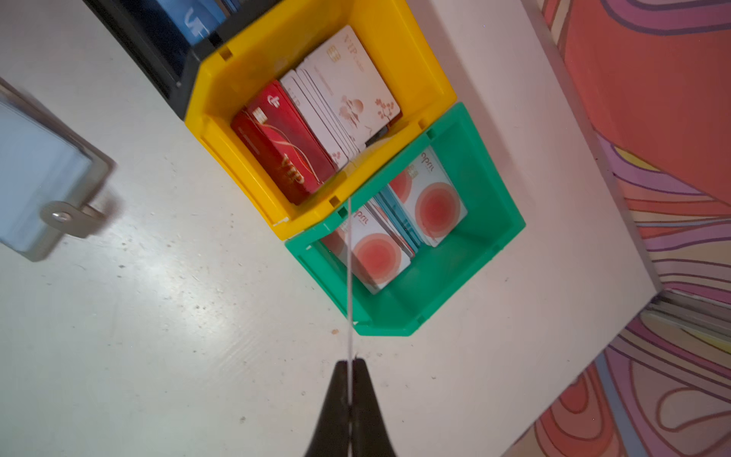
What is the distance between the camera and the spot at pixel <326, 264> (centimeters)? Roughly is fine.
I'd say 23 centimeters.
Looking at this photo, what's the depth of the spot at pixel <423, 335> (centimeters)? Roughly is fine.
32 centimeters from the camera.
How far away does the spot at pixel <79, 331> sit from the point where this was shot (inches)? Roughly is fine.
Roughly 9 inches from the viewpoint.
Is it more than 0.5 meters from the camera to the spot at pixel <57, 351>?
No
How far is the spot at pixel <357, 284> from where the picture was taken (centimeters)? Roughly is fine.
Its depth is about 26 centimeters.
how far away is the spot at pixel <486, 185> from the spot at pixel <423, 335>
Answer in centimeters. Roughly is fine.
That's roughly 19 centimeters.
